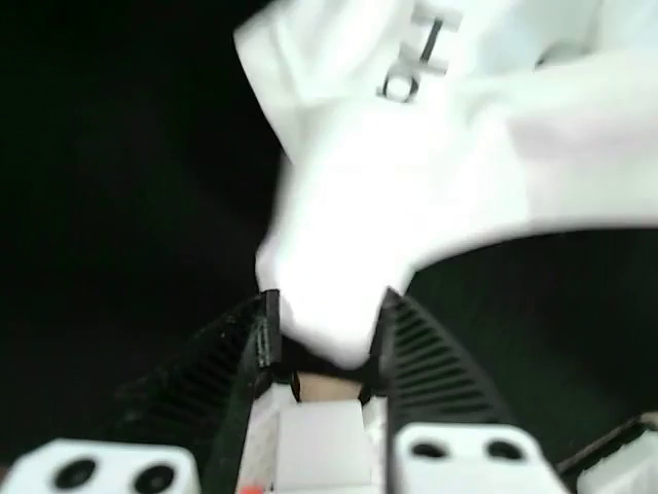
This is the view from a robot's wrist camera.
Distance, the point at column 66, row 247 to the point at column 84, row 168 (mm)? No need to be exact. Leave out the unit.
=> 40
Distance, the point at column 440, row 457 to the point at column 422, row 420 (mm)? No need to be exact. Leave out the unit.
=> 7
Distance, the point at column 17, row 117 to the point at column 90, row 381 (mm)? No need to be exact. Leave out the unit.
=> 134
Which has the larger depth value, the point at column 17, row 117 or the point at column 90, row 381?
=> point at column 90, row 381
